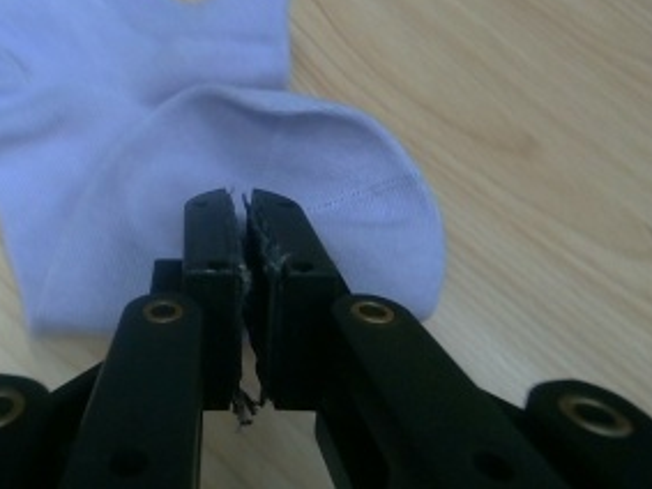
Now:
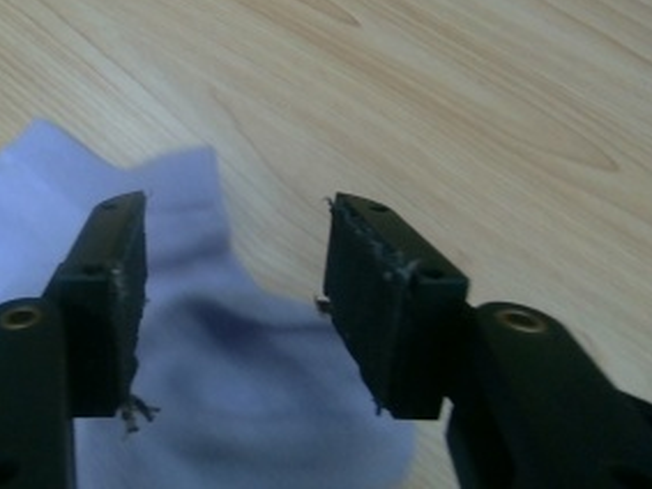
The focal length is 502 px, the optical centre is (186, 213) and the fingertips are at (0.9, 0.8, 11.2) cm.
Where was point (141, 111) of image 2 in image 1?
out of view
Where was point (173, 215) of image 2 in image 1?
[232, 44]
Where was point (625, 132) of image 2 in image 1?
out of view
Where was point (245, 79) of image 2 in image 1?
out of view
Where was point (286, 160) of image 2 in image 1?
[354, 26]
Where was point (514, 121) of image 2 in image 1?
[592, 19]
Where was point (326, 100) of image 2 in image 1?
out of view
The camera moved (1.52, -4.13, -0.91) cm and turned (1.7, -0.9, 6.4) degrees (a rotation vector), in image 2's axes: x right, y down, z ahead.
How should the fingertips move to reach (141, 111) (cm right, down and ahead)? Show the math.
Same point in image 1: out of view, so can't triangulate
Estimated depth ≈ 16.9 cm
Right of the camera = (x − centre x) × depth / focal length = (141 − 186) × 16.9 / 502 = -1.5 cm
Down from the camera = (y − centre y) × depth / focal length = (111 − 213) × 16.9 / 502 = -3.4 cm
From the fingertips = (right, down, depth) − fingertips = (-1.5, -3.4, 16.9) − (0.9, 0.8, 11.2) = (-2.4, -4.2, 5.7) cm
Is that point where the fingertips would close? no
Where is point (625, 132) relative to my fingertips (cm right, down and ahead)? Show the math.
Same point in image 1: out of view, so can't triangulate
Estimated depth ≈ 17.1 cm
Right of the camera ≈ 15.1 cm
Down from the camera ≈ -2.8 cm
From the fingertips = (right, down, depth) − fingertips = (15.1, -2.8, 17.1) − (0.9, 0.8, 11.2) = (14.2, -3.6, 5.9) cm
Is that point where the fingertips would close? no
